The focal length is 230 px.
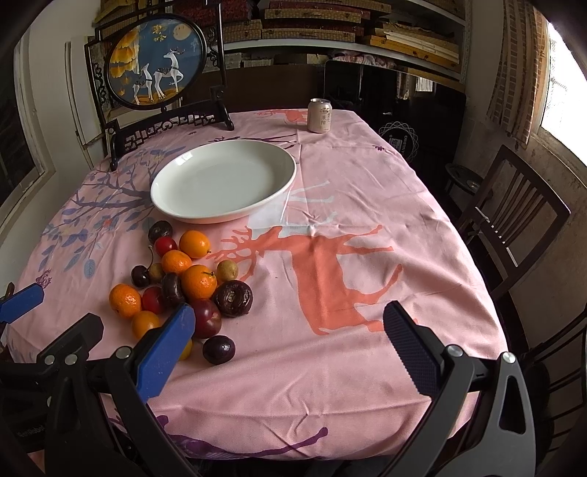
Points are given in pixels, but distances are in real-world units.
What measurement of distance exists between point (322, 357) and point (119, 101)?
29.11 inches

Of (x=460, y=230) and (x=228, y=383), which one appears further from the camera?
(x=460, y=230)

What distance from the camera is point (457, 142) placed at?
1118 mm

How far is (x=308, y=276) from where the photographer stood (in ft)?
0.843

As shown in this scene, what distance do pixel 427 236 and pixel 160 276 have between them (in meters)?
0.365

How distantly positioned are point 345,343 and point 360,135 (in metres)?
0.525

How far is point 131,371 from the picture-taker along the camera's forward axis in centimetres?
5.5

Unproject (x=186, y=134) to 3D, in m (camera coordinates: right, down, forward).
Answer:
(-0.314, -0.317, 0.580)

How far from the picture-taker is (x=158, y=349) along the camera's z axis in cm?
7.0

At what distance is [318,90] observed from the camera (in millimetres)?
1064

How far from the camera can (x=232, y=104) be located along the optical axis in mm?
1120

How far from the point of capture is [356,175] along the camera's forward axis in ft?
1.313

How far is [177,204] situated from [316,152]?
0.304m

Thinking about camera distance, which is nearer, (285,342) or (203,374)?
(203,374)

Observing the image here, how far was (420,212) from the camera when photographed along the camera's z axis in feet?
1.063

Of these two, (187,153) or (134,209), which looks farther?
(187,153)

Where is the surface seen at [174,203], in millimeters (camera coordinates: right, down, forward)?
(-193, -59, 335)
